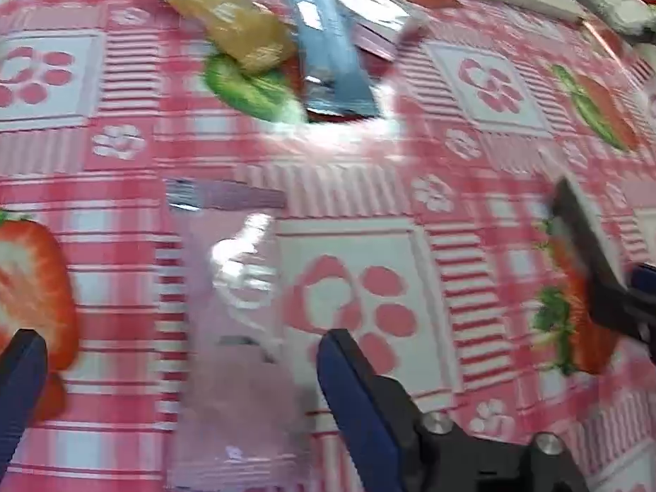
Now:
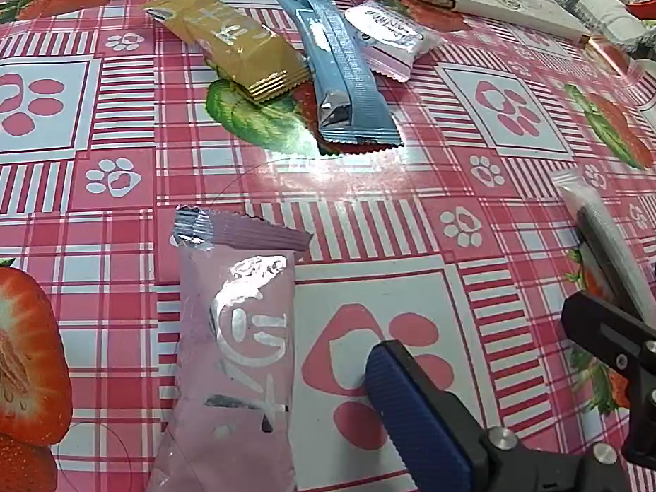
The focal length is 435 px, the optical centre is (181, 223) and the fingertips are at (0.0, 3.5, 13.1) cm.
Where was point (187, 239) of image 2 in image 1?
[176, 206]
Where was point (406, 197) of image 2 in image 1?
[382, 164]
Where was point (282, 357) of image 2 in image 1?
[262, 295]
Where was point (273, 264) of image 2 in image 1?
[257, 217]
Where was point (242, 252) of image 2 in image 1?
[227, 213]
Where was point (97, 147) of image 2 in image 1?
[103, 114]
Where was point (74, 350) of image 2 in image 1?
[83, 290]
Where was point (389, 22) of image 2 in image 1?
[379, 1]
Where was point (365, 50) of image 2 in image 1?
[353, 28]
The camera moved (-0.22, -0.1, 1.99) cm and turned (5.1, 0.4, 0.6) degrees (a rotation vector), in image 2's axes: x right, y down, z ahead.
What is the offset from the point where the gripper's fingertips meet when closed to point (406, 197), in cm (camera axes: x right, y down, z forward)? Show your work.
Same point in image 1: (382, 164)
Lens distortion: too large to triangulate
Depth ≈ 14.3 cm
Right of the camera ≈ 8.2 cm
Down from the camera ≈ -1.0 cm
Offset = (right, down, depth) - fingertips = (8.2, -1.0, 14.3) - (0.0, 3.5, 13.1) = (8.2, -4.5, 1.2) cm
Between the fingers? no
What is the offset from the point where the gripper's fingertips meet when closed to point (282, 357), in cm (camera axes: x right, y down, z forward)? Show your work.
Same point in image 1: (262, 295)
Lens distortion: too large to triangulate
Depth ≈ 9.8 cm
Right of the camera ≈ 2.4 cm
Down from the camera ≈ 3.2 cm
Offset = (right, down, depth) - fingertips = (2.4, 3.2, 9.8) - (0.0, 3.5, 13.1) = (2.4, -0.3, -3.3) cm
Between the fingers? maybe
